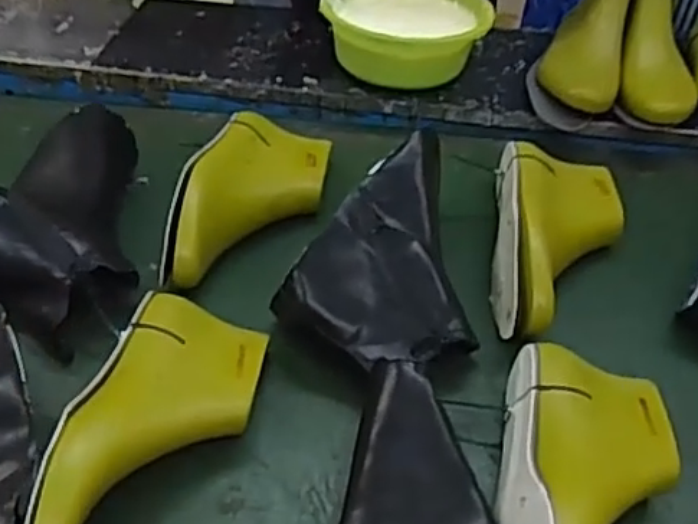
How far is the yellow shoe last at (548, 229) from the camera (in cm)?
73.1
